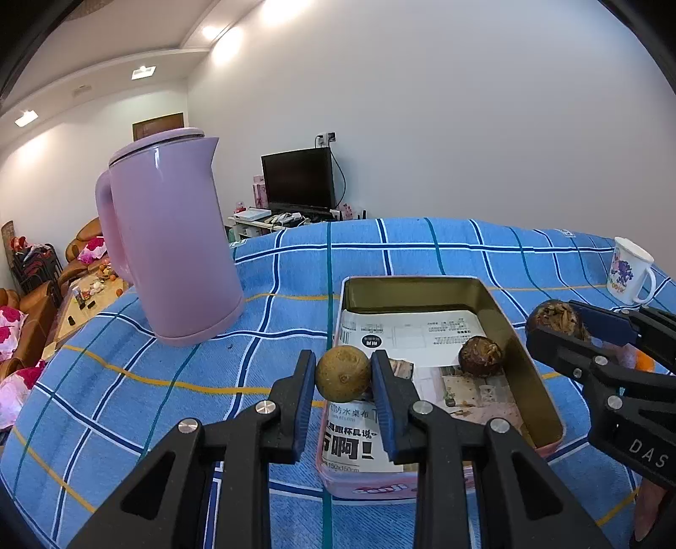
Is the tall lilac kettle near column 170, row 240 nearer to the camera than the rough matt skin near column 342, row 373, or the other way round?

The rough matt skin

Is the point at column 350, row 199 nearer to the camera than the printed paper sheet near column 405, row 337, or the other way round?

The printed paper sheet near column 405, row 337

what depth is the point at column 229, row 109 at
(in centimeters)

Around 222.1 cm

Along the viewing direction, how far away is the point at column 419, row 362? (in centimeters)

Around 22.0 cm

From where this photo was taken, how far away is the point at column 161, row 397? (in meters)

Around 0.186 m

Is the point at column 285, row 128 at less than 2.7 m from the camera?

Yes

